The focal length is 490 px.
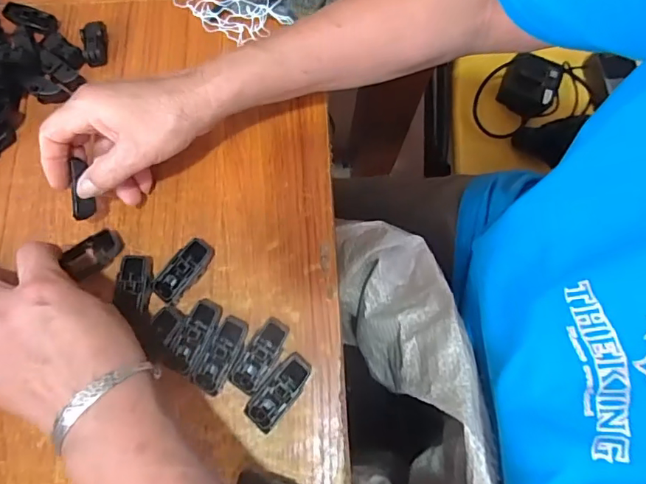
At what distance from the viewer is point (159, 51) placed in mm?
427

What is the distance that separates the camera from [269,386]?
13.83 inches

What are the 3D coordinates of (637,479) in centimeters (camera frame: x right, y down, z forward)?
(14.0, 10.3, 24.7)

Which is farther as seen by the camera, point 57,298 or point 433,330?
point 433,330

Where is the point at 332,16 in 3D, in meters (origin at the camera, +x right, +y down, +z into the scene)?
(0.007, -0.161, 0.328)

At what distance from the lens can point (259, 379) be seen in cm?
35.2

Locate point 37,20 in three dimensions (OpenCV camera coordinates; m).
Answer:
(-0.264, -0.204, 0.412)

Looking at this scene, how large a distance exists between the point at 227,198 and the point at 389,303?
181 mm

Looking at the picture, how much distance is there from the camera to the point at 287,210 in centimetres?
39.9

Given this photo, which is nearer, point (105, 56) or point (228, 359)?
point (228, 359)

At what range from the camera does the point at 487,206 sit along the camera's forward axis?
0.48m

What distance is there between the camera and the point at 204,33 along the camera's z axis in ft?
1.42

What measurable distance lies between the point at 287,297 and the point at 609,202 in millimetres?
220

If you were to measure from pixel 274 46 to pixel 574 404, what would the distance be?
282mm

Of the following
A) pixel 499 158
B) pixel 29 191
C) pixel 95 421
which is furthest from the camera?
pixel 499 158

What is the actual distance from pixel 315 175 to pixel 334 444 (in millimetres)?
198

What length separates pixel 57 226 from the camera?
38.6 centimetres

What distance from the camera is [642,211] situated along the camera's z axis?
256 millimetres

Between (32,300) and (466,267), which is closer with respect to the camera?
(32,300)

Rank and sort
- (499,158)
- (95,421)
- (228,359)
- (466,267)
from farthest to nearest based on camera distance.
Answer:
(499,158) > (466,267) > (228,359) > (95,421)

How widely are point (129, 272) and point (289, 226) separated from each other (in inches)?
4.96

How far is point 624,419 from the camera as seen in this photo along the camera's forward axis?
10.45 inches

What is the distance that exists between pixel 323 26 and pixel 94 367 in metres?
0.26
